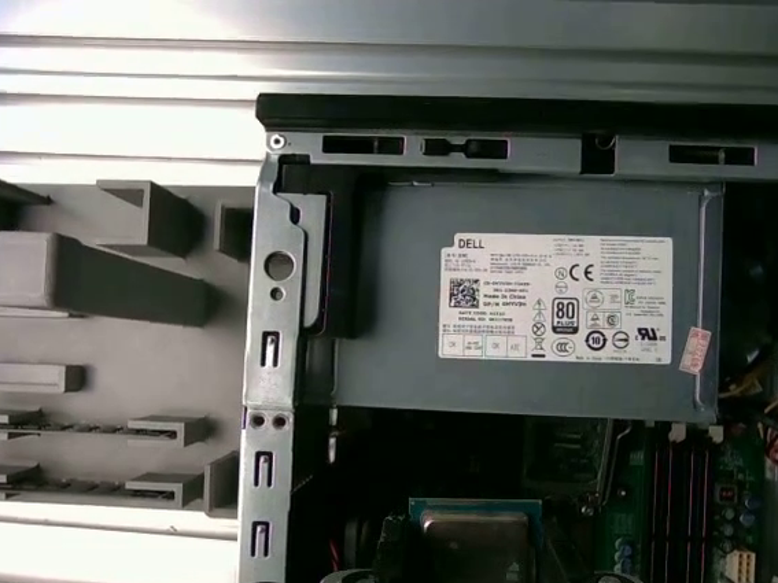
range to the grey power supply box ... 7 inches.
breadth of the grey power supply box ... 3 inches.
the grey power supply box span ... 5 inches.
